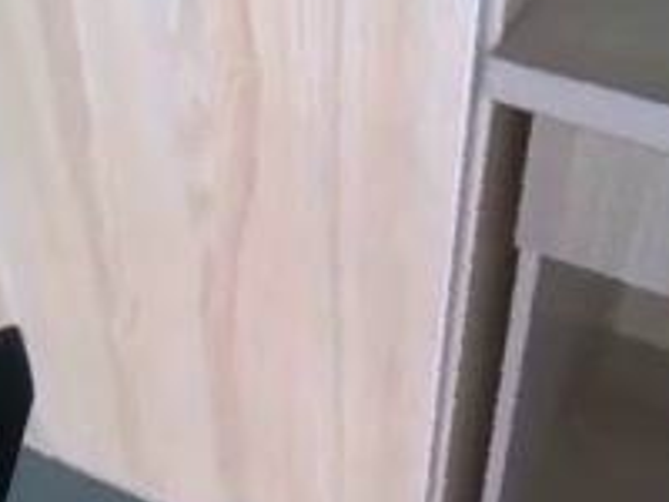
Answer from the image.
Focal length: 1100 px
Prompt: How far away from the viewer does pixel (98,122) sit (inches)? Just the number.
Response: 31.0

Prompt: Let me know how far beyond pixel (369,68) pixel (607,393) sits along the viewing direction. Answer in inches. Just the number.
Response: 17.0

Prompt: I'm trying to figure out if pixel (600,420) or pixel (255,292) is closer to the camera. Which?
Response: pixel (255,292)

